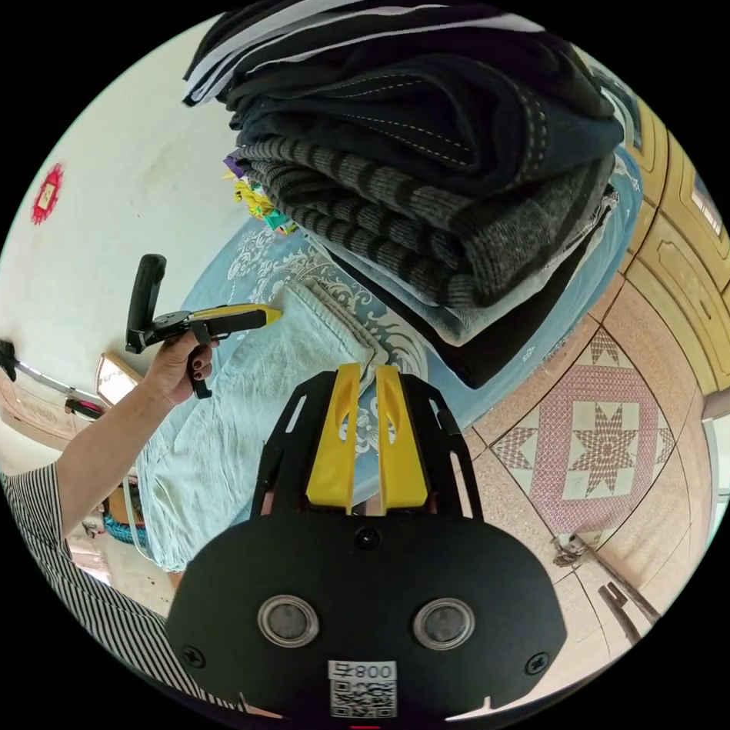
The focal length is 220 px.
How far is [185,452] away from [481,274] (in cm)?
65.4

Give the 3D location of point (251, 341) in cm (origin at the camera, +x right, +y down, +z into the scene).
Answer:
(-22.5, -4.7, 39.6)

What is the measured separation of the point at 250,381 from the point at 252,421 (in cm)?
7.6

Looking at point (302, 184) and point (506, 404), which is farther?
point (506, 404)

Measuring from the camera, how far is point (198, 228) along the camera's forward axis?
0.614 meters

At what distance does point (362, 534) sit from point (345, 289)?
0.332 m

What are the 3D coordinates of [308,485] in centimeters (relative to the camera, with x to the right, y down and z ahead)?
(-1.8, 3.8, 6.1)

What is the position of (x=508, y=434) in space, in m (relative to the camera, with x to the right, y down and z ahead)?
(0.561, 0.265, 0.707)

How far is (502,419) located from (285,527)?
0.892m

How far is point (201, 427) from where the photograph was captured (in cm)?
39.5

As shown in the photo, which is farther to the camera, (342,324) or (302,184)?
(342,324)

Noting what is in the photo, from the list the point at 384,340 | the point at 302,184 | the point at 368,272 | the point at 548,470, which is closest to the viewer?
the point at 302,184

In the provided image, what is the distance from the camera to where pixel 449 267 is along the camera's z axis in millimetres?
97

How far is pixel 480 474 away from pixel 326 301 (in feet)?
2.717

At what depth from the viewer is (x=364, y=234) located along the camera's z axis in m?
0.129

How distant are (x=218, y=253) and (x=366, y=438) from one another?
97.6 cm

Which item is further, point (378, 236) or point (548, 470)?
point (548, 470)

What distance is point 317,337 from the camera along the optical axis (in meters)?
0.315

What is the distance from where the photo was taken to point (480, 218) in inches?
2.21

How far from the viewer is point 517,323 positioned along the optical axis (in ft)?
0.526

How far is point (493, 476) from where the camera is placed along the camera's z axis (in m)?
0.688

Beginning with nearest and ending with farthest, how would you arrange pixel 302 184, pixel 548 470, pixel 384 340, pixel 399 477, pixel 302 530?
pixel 302 530 → pixel 399 477 → pixel 302 184 → pixel 384 340 → pixel 548 470

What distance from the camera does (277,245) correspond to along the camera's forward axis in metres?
0.488
